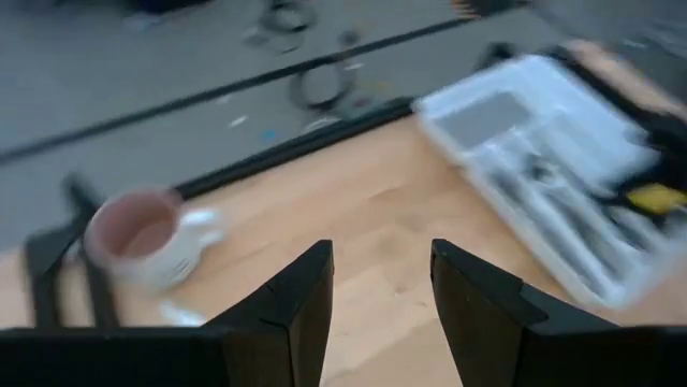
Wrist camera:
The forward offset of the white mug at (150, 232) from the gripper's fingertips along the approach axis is 30.9 cm.
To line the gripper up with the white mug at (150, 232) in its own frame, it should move 26.5 cm to the left and 14.2 cm down.
